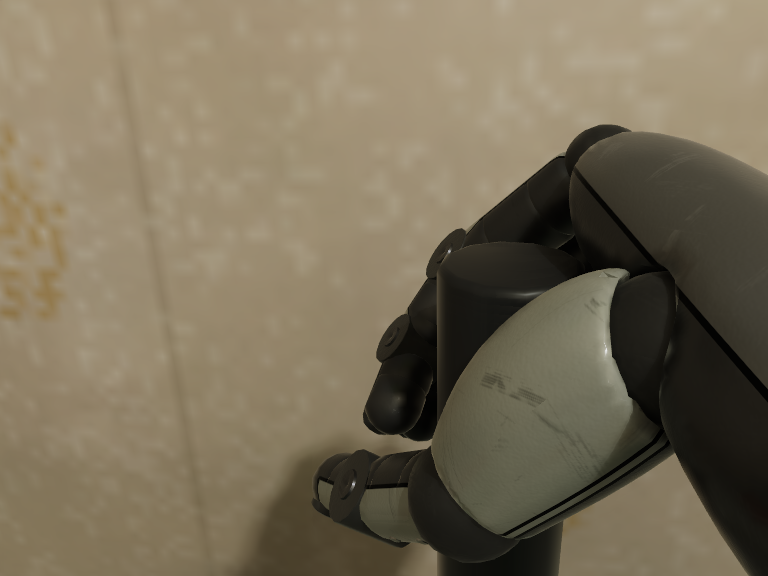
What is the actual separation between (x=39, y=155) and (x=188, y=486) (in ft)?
0.617

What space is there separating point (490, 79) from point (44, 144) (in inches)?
7.83

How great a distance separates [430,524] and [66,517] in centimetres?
36.2

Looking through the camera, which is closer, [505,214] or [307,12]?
[505,214]

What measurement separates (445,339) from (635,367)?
3.8 cm

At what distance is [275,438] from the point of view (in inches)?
13.35

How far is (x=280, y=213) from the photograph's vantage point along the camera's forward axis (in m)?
0.290

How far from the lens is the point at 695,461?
2.49 inches

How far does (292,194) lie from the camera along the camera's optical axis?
286 millimetres

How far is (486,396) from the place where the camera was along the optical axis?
8.3 centimetres

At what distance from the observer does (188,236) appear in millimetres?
301

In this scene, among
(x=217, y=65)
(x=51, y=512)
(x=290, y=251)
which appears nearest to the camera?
(x=217, y=65)

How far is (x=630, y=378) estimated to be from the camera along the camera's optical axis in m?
0.074

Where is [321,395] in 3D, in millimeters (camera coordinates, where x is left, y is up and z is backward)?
(31, -54, -325)

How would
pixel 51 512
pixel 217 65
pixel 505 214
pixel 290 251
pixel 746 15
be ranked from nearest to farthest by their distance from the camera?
pixel 505 214, pixel 746 15, pixel 217 65, pixel 290 251, pixel 51 512

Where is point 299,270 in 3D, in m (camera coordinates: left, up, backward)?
(0.039, 0.008, -0.300)

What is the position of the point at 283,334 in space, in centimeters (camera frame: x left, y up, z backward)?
(4.8, -2.2, -31.4)

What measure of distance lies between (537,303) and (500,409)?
1.4 centimetres

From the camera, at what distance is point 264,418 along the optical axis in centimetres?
33.5

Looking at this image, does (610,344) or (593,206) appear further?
(593,206)

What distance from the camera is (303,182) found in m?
0.283

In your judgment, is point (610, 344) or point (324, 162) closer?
point (610, 344)

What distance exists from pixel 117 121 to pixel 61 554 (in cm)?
27.1
